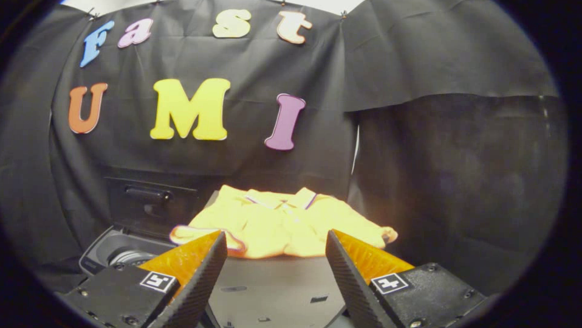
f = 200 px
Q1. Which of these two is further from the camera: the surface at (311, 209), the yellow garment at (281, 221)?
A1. The surface at (311, 209).

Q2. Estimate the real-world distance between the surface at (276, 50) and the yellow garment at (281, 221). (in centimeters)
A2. 86.6 centimeters.

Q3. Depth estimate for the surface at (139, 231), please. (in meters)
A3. 0.493 meters.

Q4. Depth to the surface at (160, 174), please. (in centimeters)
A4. 76.5 centimeters.

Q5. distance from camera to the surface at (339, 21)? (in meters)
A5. 0.822 meters.

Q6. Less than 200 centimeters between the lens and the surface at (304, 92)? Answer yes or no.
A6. Yes.

